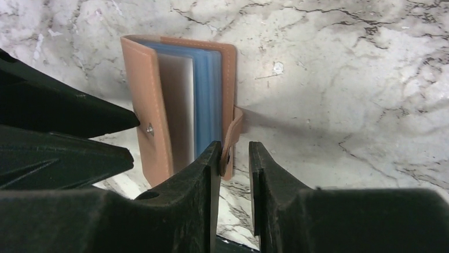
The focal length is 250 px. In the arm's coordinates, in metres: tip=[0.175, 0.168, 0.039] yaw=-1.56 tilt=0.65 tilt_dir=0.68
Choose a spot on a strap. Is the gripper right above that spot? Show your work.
Strap: at (234, 129)
Going straight down, the gripper lands at: (254, 128)
Error right in the picture ≈ -0.007 m
Error up in the picture ≈ 0.005 m
Picture right, in the arm's axes = (cos(yaw), sin(yaw)) = (cos(-1.56), sin(-1.56)) = (0.011, -1.000)
Picture up, in the arm's axes = (-sin(yaw), cos(yaw)) = (1.000, 0.011)
Move = error right × picture right + error up × picture up = -0.007 × (0.011, -1.000) + 0.005 × (1.000, 0.011) = (0.005, 0.007) m
Goal = tip + move = (0.175, 0.168) + (0.005, 0.007) = (0.180, 0.175) m
Distance to move = √(0.005² + 0.007²) = 0.009 m
Lined up (within 0.02 m)? 0.009 < 0.02, so yes
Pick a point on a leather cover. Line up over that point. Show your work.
Leather cover: at (138, 55)
Going straight down, the gripper lands at: (254, 128)
Error right in the picture ≈ -0.053 m
Error up in the picture ≈ 0.052 m
Picture right, in the arm's axes = (cos(yaw), sin(yaw)) = (cos(-1.56), sin(-1.56)) = (0.011, -1.000)
Picture up, in the arm's axes = (-sin(yaw), cos(yaw)) = (1.000, 0.011)
Move = error right × picture right + error up × picture up = -0.053 × (0.011, -1.000) + 0.052 × (1.000, 0.011) = (0.051, 0.054) m
Goal = tip + move = (0.175, 0.168) + (0.051, 0.054) = (0.226, 0.222) m
Distance to move = √(0.051² + 0.054²) = 0.074 m
Lined up before moving (within 0.02 m)? 0.074 ≥ 0.02, so no
